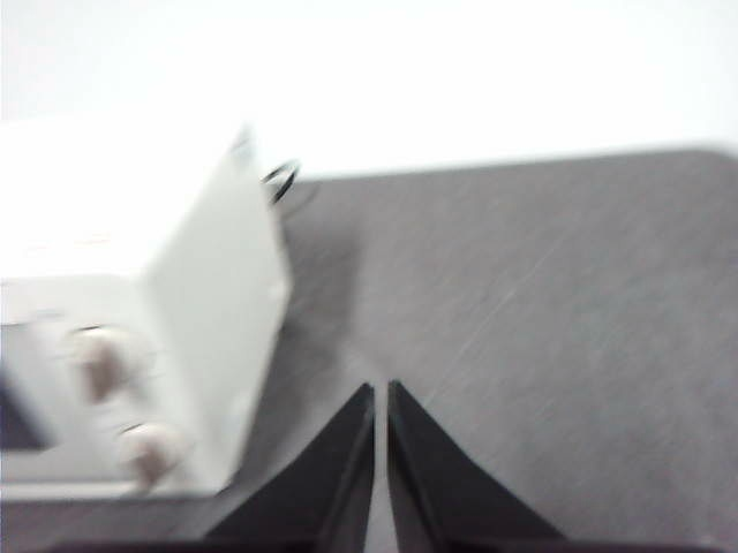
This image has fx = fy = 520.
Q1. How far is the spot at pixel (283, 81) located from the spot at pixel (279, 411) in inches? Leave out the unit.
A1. 17.0

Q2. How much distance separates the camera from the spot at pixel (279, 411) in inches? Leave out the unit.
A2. 16.4

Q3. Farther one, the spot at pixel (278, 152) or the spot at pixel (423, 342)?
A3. spot at pixel (278, 152)

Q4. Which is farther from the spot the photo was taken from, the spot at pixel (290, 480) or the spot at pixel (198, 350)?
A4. spot at pixel (198, 350)

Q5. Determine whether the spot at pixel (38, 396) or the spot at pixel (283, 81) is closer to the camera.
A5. spot at pixel (38, 396)

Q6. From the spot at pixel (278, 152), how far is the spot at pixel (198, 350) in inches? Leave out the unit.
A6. 19.0

